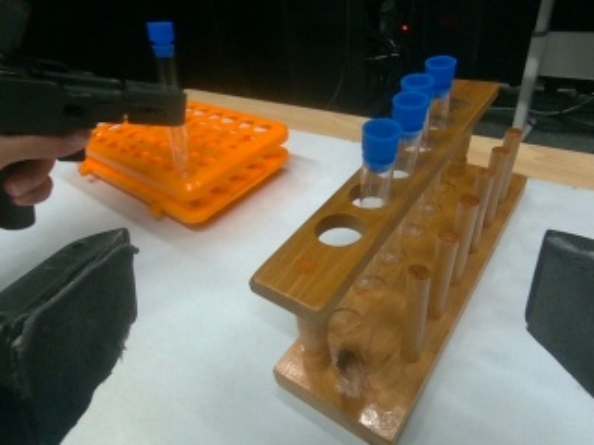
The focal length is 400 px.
At what distance from the camera does the spot at (331, 288) appear?
Answer:
15.6 centimetres
For this image, determine the depth of the spot at (214, 214).
Answer:
35.4 centimetres
What's the depth of the spot at (65, 152) in this frame?
Answer:
24.6 centimetres
Next, the distance between the spot at (322, 88) and the spot at (331, 288).
Answer:
155.4 centimetres
Tell which is farther away: the spot at (160, 197) or the spot at (323, 214).
Answer:
the spot at (160, 197)
Judge whether the spot at (322, 88) lies more than 67 centimetres away from the camera.
Answer:
yes
Estimate the distance that separates the spot at (214, 214) and the spot at (160, 197).
Answer:
4.7 centimetres
What's the distance from my viewpoint to the spot at (106, 95)?
Answer:
24.0 centimetres
